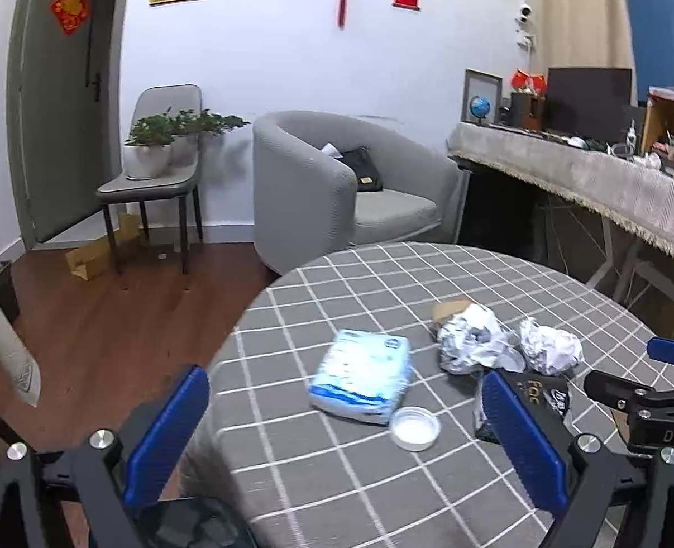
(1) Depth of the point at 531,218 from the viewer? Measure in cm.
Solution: 163.4 centimetres
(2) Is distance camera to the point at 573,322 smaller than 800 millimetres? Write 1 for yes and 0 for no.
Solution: 1
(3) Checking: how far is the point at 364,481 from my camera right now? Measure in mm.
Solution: 167 millimetres
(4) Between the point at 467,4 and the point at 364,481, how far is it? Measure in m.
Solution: 2.025 metres
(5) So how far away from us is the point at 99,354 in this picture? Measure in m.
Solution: 0.899 metres
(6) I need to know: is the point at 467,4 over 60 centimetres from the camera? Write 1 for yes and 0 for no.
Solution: 1
